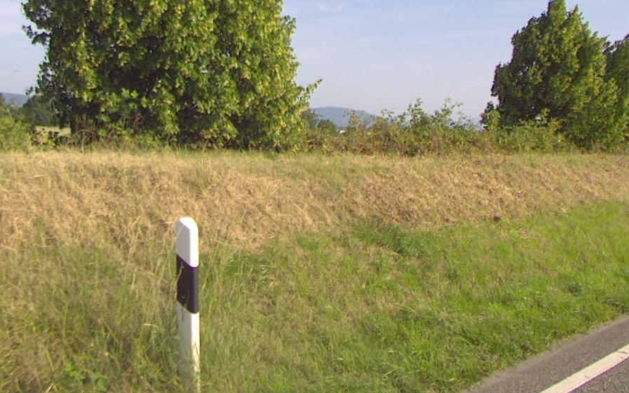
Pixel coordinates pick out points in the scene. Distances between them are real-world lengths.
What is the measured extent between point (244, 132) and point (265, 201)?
13.3 feet

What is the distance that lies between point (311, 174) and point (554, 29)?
16816 mm

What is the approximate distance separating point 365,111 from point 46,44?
20.3 feet

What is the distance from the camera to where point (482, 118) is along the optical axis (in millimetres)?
16536

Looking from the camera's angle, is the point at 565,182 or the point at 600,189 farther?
the point at 600,189

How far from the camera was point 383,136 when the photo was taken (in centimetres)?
1295

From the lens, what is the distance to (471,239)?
307 inches

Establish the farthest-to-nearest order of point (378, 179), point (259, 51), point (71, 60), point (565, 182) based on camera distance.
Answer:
point (565, 182) > point (259, 51) > point (71, 60) > point (378, 179)

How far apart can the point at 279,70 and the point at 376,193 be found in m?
2.94

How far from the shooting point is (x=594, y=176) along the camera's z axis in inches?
504

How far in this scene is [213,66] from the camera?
9.50 meters

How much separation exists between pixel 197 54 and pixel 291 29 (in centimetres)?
245

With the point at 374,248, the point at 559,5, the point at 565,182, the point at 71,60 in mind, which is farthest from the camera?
the point at 559,5

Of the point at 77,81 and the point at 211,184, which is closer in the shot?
the point at 211,184

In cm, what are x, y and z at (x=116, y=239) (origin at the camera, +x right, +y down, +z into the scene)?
(-140, 30, 485)

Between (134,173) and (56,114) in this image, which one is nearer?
(134,173)

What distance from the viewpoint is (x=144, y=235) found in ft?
16.4

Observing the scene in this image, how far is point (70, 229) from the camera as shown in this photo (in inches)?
184

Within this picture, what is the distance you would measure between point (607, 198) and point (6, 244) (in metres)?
9.95

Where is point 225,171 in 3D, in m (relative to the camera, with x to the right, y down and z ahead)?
(-0.81, -0.22, 6.32)

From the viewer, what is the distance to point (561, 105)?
21680 millimetres

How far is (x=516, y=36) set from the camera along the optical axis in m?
22.3

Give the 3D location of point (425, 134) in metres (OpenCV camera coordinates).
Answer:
(2.23, -1.22, 14.52)
